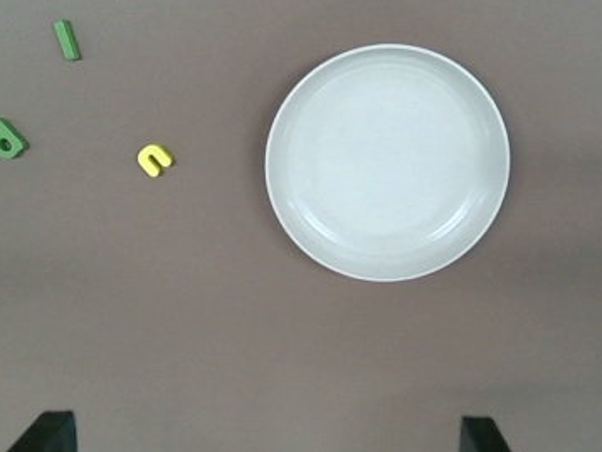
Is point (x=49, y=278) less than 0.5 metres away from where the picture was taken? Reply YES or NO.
NO.
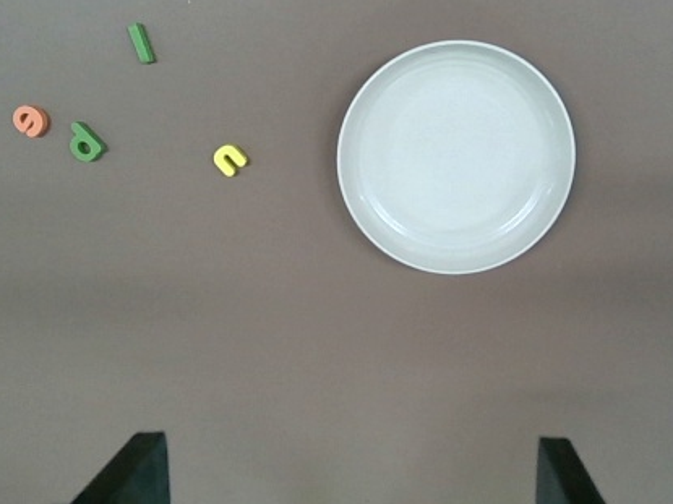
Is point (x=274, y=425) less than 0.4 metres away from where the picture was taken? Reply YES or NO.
NO.
